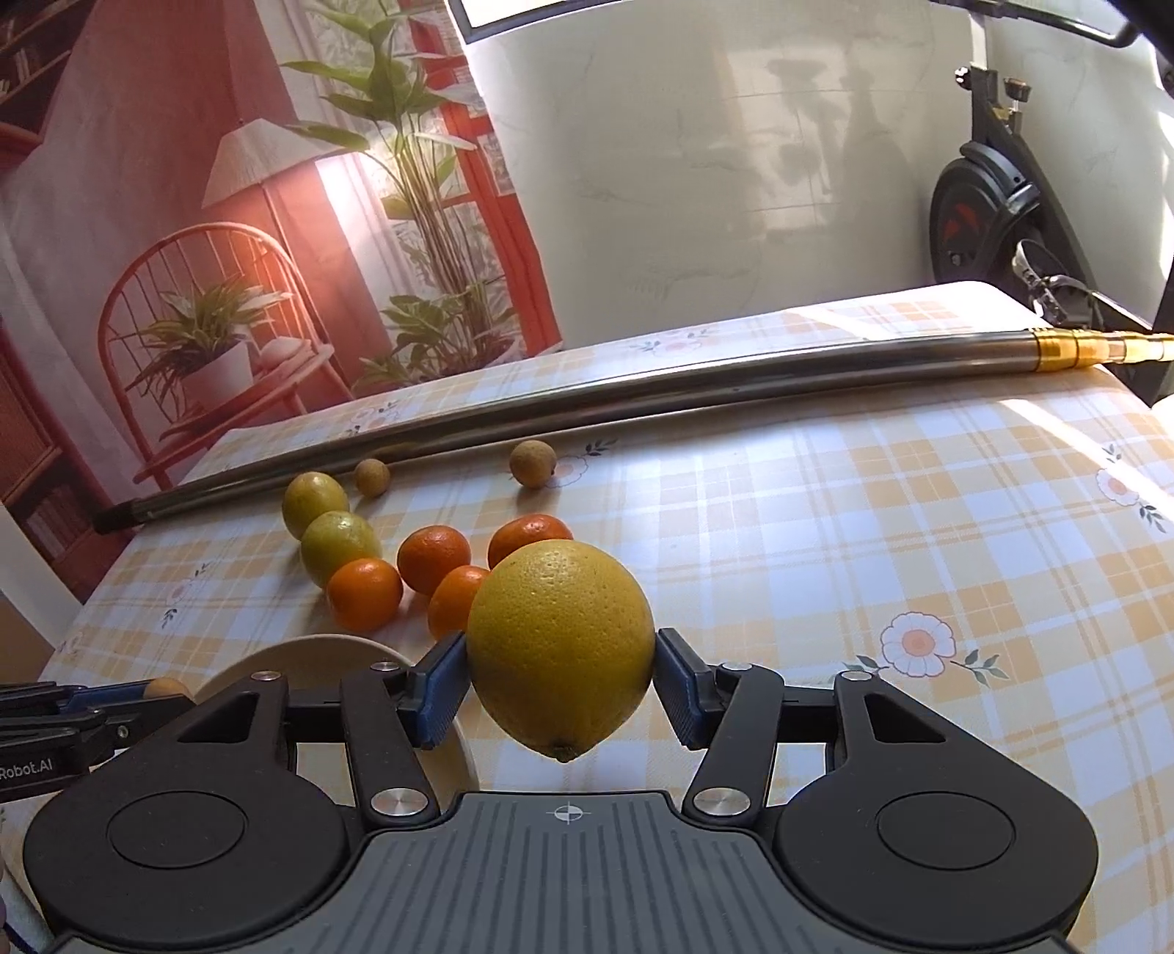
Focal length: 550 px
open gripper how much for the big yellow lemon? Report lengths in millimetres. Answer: 48
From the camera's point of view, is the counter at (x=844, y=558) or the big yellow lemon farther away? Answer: counter
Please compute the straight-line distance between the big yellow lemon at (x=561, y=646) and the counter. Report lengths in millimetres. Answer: 158
